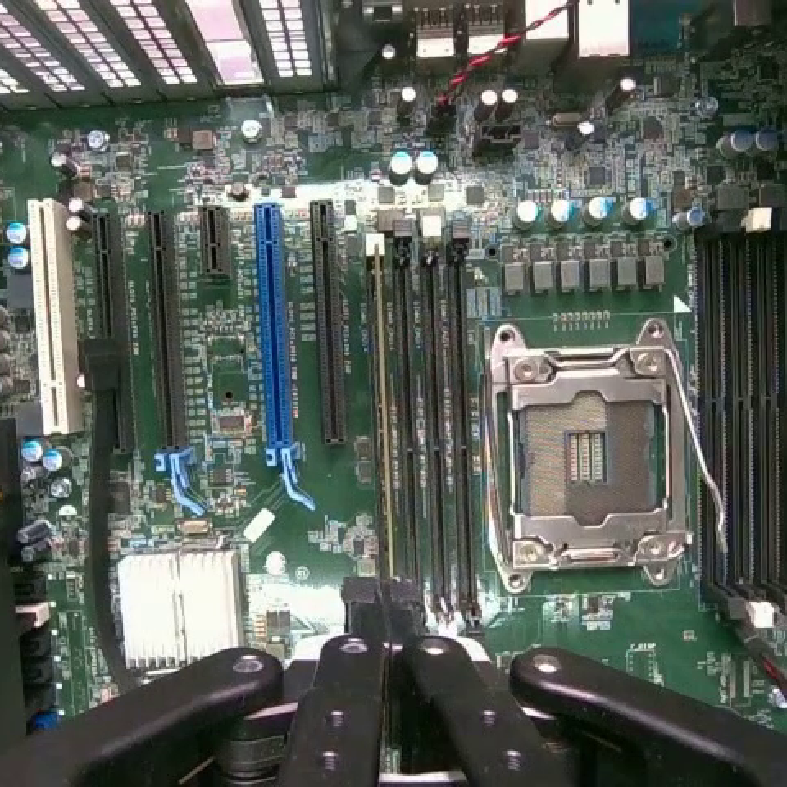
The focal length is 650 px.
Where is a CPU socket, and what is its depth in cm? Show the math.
Location: (586, 427)
Edge pixels: (582, 348), (589, 568)
Size in pixels = sqrt((589 - 582)^2 + (568 - 348)^2) = 220 px
Real size ≈ 8.4 cm
Distance = focal length * real size / size in pixels = 650 * 8.4 / 220 = 24.8 cm
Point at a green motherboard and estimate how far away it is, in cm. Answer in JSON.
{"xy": [395, 323], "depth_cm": 24.4}
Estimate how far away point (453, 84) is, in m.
0.216
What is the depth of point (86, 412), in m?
0.247
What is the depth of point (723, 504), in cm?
24.6
